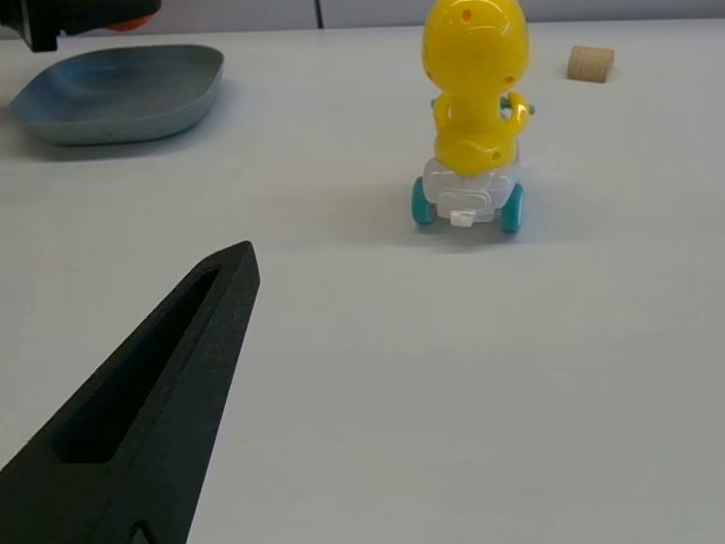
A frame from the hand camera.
What's the camera depth reading for the yellow dinosaur toy car at pixel (471, 103)?
Answer: 0.349 meters.
Which object lies further away from the lens, the spot at (693, 412) or the spot at (404, 314)?
Answer: The spot at (404, 314).
Could you estimate how far the spot at (687, 497) is from the camera?
Answer: 0.254 meters.
Camera distance of the spot at (538, 425)?
Answer: 0.287 meters.
